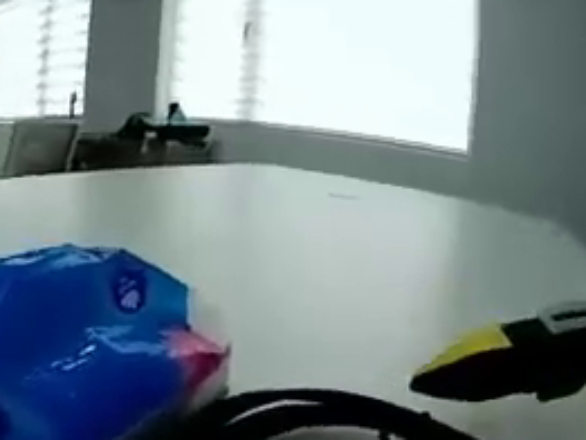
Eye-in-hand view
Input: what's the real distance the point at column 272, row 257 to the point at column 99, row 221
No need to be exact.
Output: 23cm
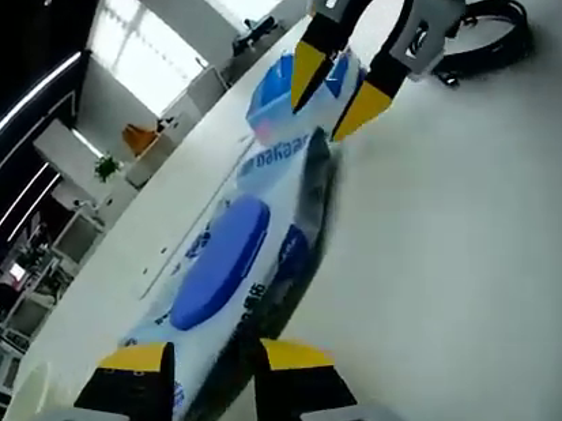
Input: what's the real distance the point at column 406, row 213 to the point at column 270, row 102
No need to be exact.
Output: 17cm
